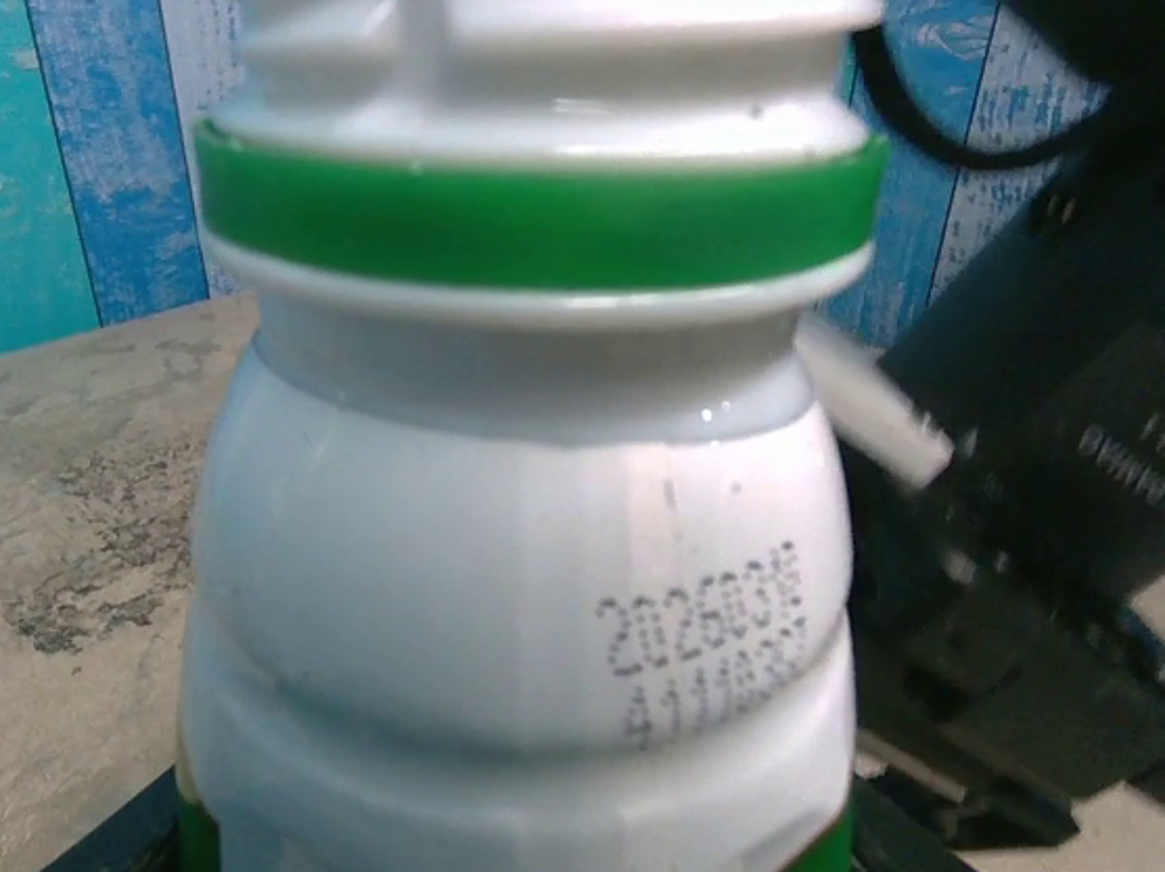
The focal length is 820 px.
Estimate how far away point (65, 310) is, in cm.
59.2
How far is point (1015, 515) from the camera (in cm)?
12.1
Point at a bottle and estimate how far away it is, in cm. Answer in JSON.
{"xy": [517, 686], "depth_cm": 4.9}
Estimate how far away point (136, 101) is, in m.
0.593
